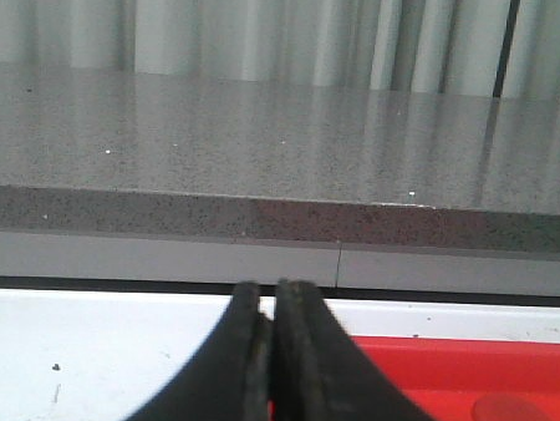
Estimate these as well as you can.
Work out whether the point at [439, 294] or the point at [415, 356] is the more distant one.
The farther one is the point at [439, 294].
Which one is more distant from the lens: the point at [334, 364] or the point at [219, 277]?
That would be the point at [219, 277].
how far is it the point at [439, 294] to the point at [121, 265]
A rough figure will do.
~297 mm
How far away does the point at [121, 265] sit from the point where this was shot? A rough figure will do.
548 mm.
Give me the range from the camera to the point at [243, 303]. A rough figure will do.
Its depth is about 110 mm.
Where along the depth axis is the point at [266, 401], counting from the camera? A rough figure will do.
The camera is 86 mm from the point at [266, 401].
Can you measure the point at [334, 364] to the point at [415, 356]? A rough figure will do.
Somewhere around 373 mm.
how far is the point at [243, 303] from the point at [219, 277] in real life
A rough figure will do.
~455 mm
